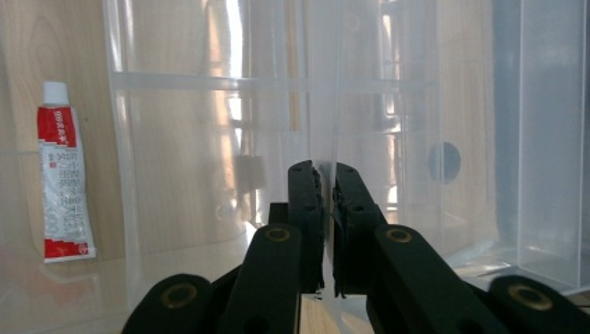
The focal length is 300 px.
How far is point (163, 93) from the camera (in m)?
0.255
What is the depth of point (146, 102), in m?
0.251
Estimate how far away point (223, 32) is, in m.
0.269
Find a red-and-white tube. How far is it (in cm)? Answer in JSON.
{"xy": [63, 181], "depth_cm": 22.3}
